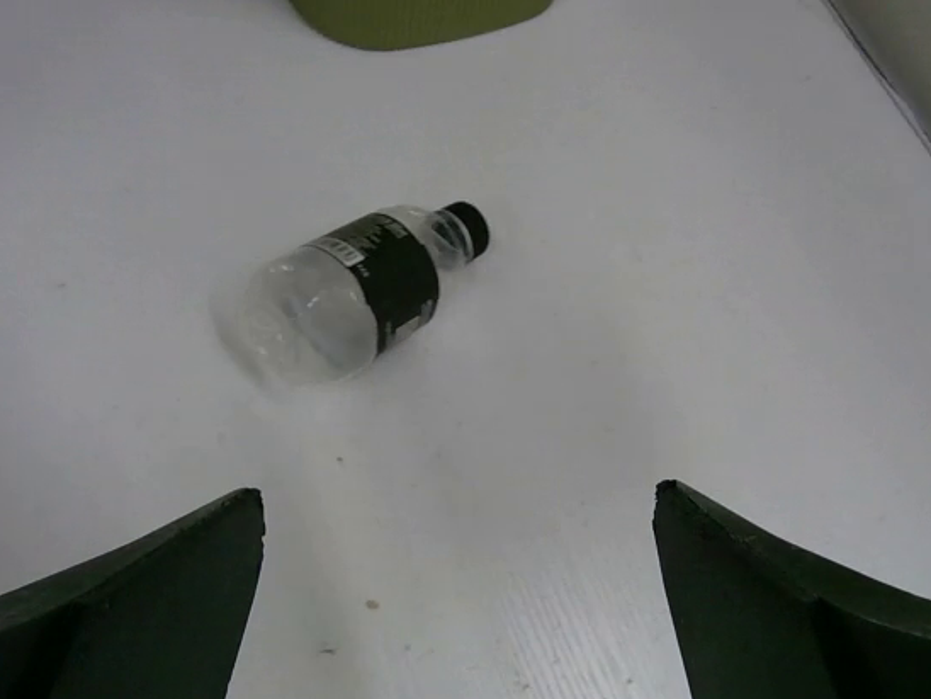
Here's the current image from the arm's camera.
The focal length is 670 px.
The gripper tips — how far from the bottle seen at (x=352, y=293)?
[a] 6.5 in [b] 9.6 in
[a] 6.5 in
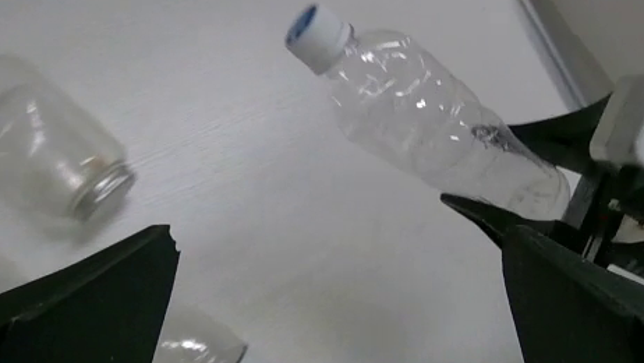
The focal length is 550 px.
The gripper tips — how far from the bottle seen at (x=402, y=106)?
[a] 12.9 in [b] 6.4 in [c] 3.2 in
[b] 6.4 in
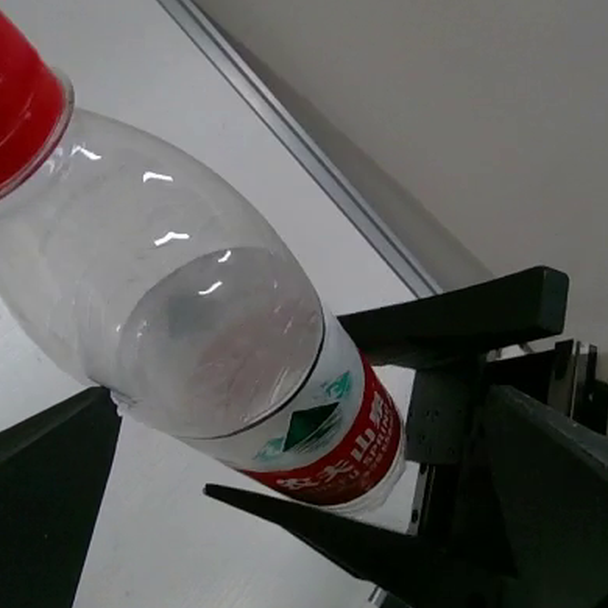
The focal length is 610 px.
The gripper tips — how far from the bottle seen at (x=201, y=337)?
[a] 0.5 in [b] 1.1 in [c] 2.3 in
[b] 1.1 in
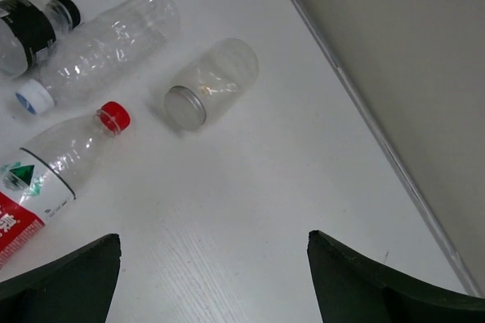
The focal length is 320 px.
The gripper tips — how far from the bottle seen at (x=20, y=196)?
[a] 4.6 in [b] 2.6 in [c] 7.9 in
[c] 7.9 in
